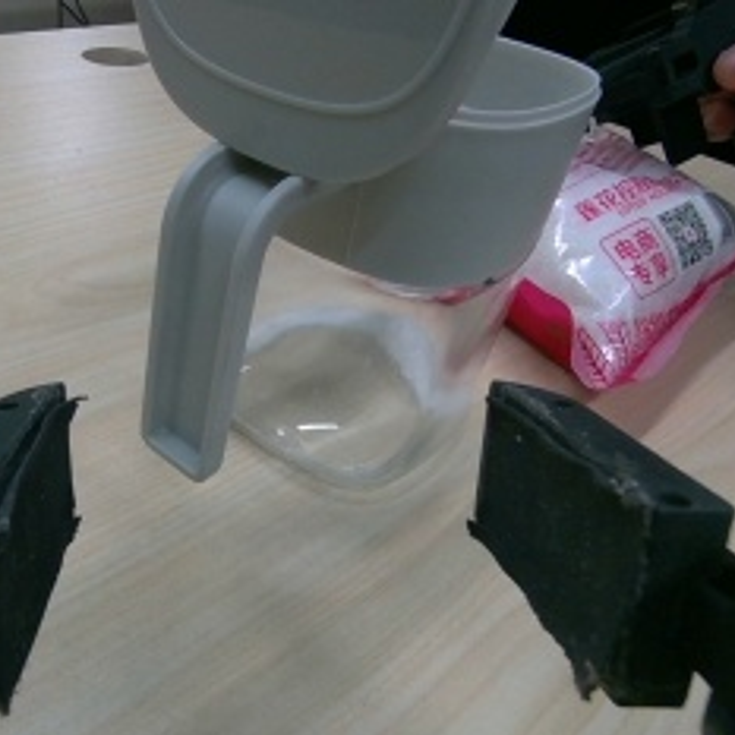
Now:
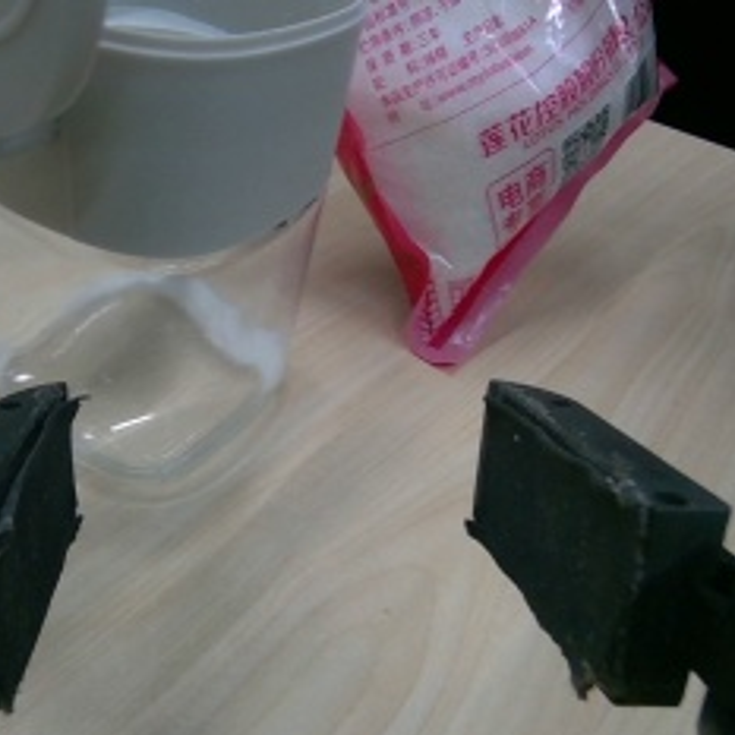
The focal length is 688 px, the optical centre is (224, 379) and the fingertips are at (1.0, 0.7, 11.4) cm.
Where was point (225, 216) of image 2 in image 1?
[469, 255]
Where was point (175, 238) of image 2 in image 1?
[427, 270]
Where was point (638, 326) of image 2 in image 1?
out of view
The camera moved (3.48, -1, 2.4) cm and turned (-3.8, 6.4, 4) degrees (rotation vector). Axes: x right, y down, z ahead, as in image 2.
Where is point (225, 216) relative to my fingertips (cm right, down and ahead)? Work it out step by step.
In image 1: (469, 255)
Lens distortion: small
Without the rotation = (469, 255) rotated by (3.8, -6.4, -4) degrees = (378, 198)
Shift in x = 378 − 225 = 153 px
Pixels from centre = 378 − 224 = 154 px
Depth = (focal length × move right − pixels from centre × move ahead) / shift = (688 × 3.48 − 154 × 2.4) / 153 = (2394.24 − 369.6) / 153 = 2024.64 / 153 = 13.2 cm
Right of the camera = (x − centre x) × depth / focal length = (225 − 224) × 13.2 / 688 = 0.0 cm
Down from the camera = (y − centre y) × depth / focal length = (216 − 379) × 13.2 / 688 = -3.1 cm
From the fingertips = (right, down, depth) − fingertips = (0.0, -3.1, 13.2) − (1.0, 0.7, 11.4) = (-1.0, -3.8, 1.8) cm
Between the fingers? no
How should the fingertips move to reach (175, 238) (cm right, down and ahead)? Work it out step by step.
In image 1: (427, 270)
Lens distortion: small
Without the rotation = (427, 270) rotated by (3.8, -6.4, -4) degrees = (338, 215)
Shift in x = 338 − 175 = 163 px
Pixels from centre = 338 − 224 = 114 px
Depth = (focal length × move right − pixels from centre × move ahead) / shift = (688 × 3.48 − 114 × 2.4) / 163 = (2394.24 − 273.6) / 163 = 2120.64 / 163 = 13.0 cm
Right of the camera = (x − centre x) × depth / focal length = (175 − 224) × 13.0 / 688 = -0.9 cm
Down from the camera = (y − centre y) × depth / focal length = (238 − 379) × 13.0 / 688 = -2.7 cm
From the fingertips = (right, down, depth) − fingertips = (-0.9, -2.7, 13.0) − (1.0, 0.7, 11.4) = (-1.9, -3.4, 1.6) cm
Between the fingers? no
